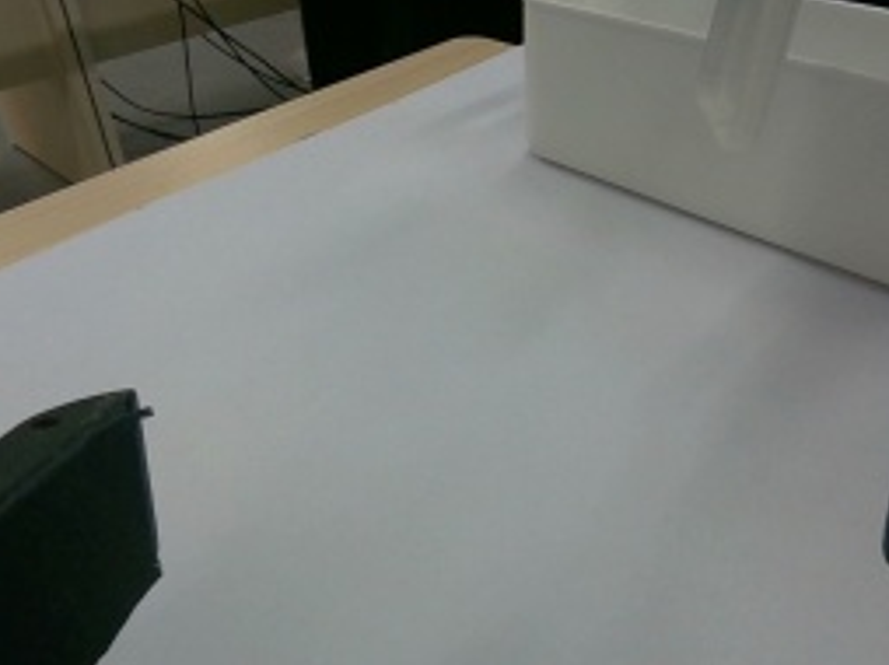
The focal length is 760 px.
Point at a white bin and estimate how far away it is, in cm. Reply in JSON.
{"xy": [834, 166], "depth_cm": 33.9}
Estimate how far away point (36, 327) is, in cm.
34.0
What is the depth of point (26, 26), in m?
1.451
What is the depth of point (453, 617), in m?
0.232
